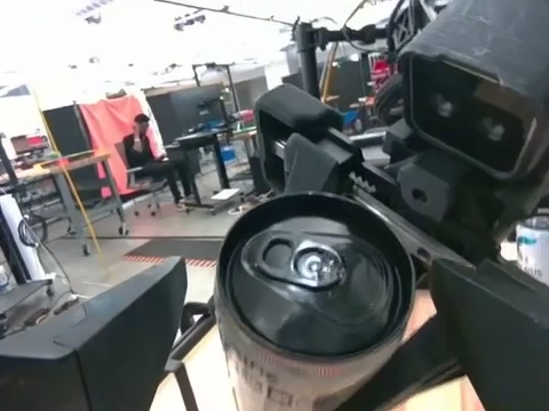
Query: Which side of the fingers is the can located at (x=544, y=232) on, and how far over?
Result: 29.3 centimetres right
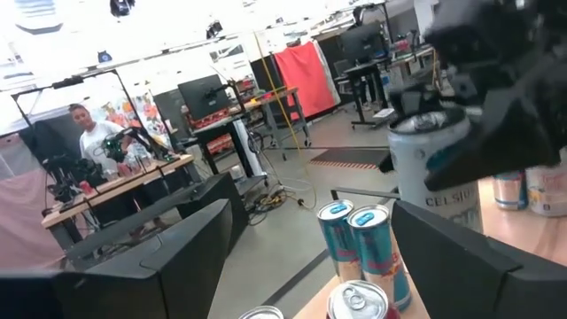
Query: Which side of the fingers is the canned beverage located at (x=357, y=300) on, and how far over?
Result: 5.2 centimetres right
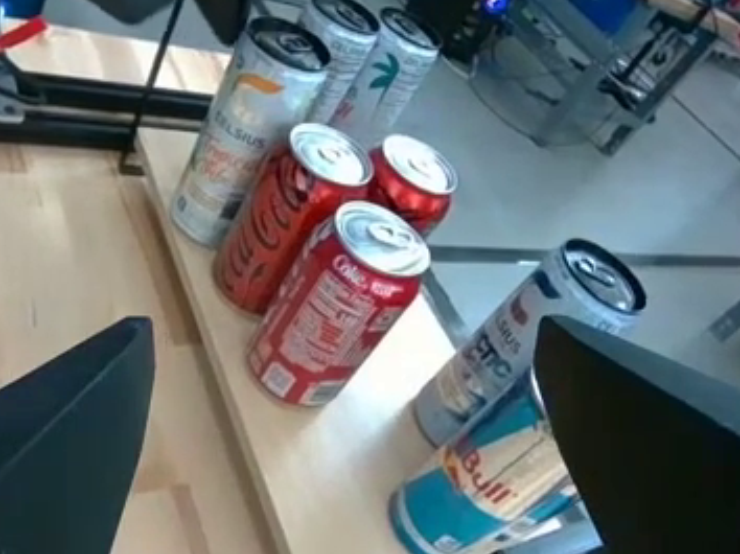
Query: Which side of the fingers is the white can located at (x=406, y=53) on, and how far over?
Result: 6.9 centimetres right
